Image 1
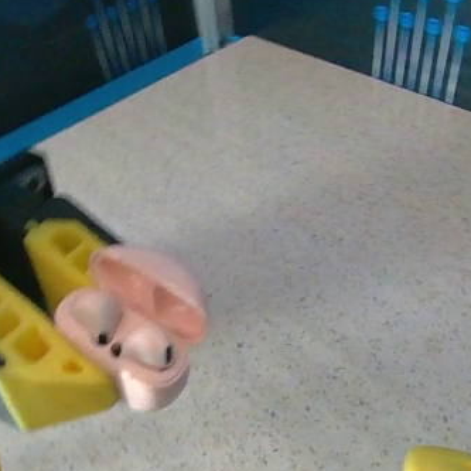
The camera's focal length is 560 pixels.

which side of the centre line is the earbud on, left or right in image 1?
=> Left
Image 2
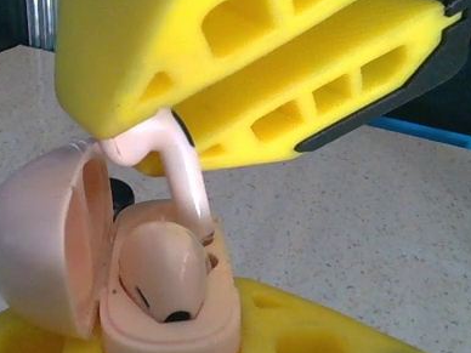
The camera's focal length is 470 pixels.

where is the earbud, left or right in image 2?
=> Left
